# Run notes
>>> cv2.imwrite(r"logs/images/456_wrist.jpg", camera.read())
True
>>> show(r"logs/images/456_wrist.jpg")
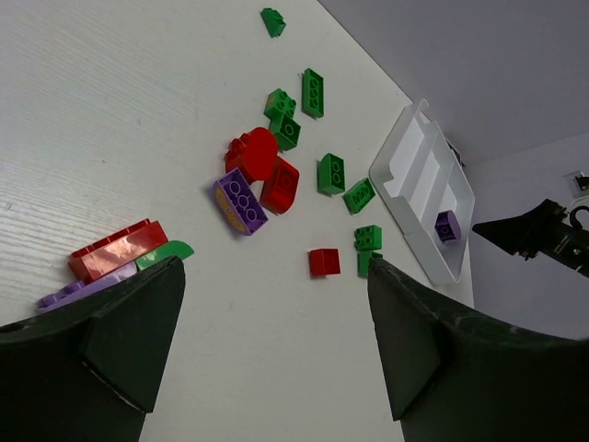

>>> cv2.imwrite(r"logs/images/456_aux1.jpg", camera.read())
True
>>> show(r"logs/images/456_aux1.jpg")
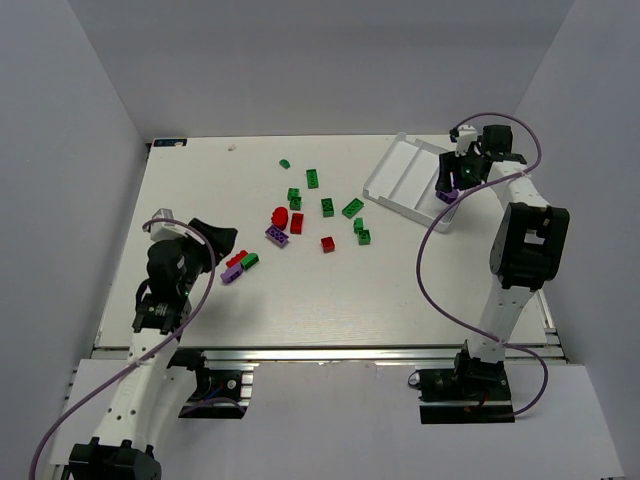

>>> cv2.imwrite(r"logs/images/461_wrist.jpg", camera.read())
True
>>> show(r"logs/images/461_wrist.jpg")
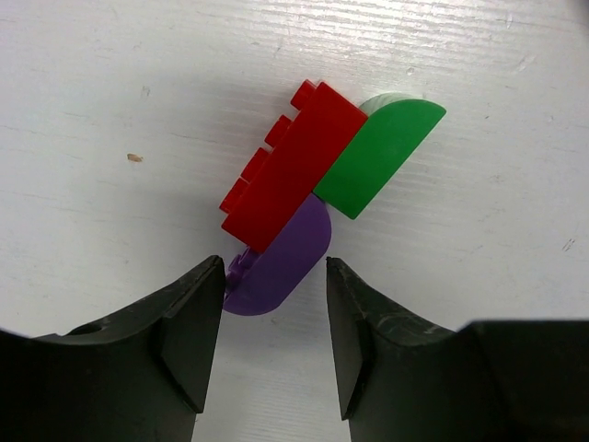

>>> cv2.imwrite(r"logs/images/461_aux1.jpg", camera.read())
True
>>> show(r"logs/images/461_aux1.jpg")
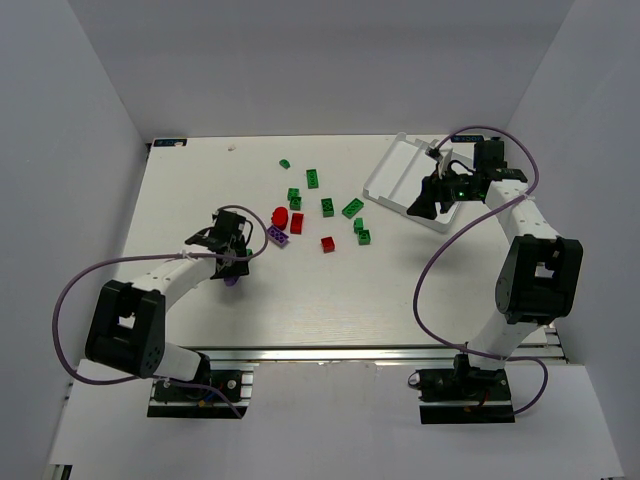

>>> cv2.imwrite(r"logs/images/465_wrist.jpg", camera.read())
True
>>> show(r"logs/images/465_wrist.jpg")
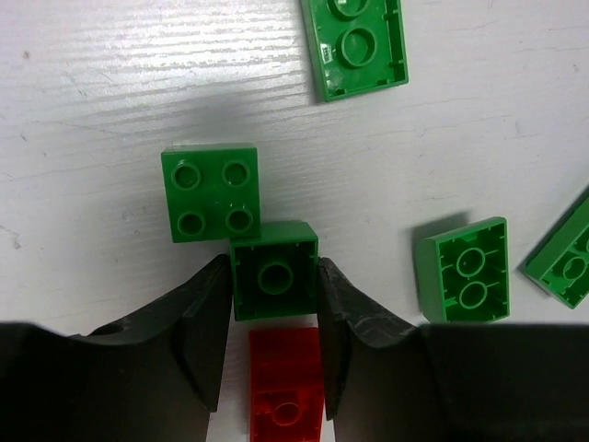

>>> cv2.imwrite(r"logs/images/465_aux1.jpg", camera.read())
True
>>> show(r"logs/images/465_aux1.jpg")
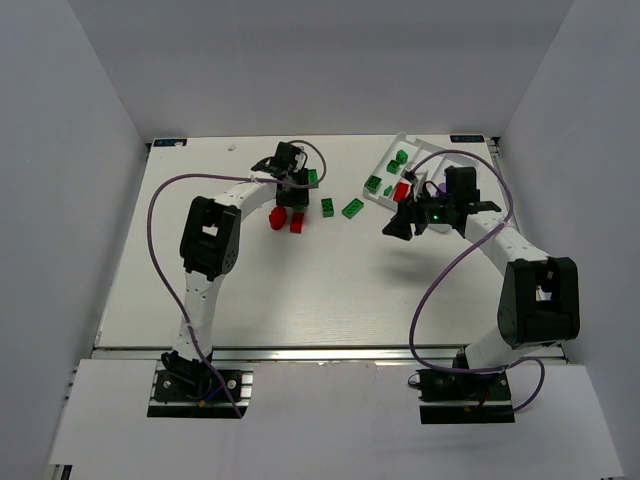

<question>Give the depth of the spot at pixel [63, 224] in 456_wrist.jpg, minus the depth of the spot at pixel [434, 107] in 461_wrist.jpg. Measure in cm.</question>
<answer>14.5</answer>
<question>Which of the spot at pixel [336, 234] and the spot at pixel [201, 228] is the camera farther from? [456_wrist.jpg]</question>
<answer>spot at pixel [336, 234]</answer>
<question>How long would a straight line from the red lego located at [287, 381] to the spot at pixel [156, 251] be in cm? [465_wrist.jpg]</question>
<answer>7.5</answer>
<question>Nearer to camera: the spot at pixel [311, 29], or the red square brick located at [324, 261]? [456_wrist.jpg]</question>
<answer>red square brick located at [324, 261]</answer>
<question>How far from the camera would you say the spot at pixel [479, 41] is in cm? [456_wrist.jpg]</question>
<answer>61.9</answer>
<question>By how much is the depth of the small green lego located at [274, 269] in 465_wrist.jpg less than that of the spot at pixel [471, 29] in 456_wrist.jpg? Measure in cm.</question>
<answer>45.9</answer>
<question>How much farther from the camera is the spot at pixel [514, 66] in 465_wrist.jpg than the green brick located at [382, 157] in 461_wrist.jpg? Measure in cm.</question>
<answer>2.4</answer>
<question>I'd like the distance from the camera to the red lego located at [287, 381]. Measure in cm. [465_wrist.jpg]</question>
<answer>14.9</answer>
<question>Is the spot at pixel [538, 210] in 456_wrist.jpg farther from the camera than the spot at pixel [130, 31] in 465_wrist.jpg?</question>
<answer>Yes.</answer>
